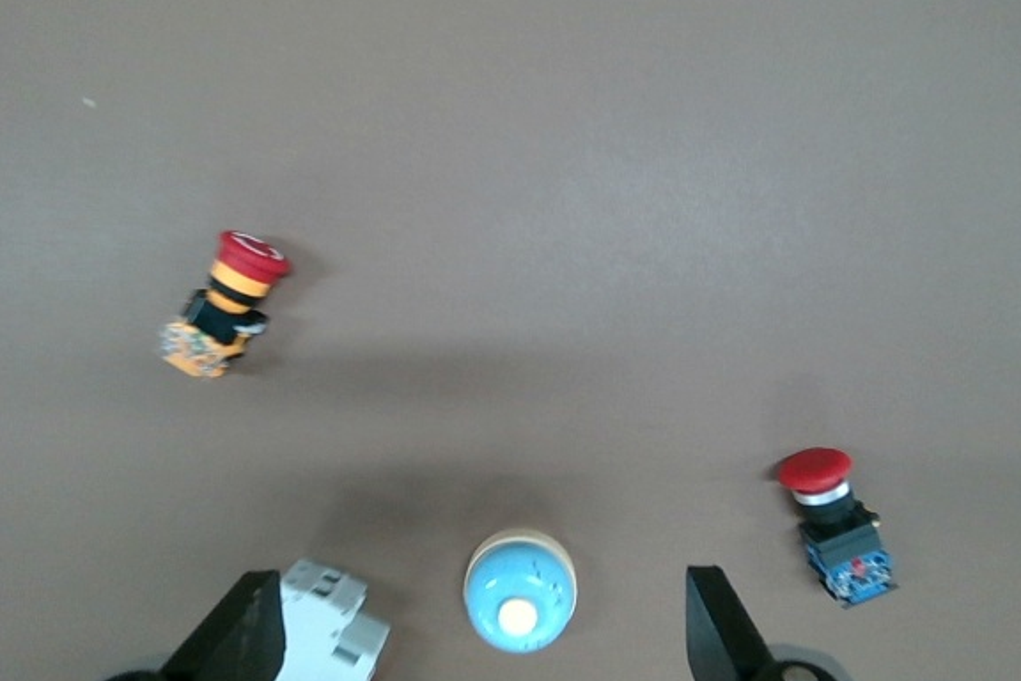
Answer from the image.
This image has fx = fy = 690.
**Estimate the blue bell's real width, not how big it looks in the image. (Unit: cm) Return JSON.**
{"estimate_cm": 6.2}

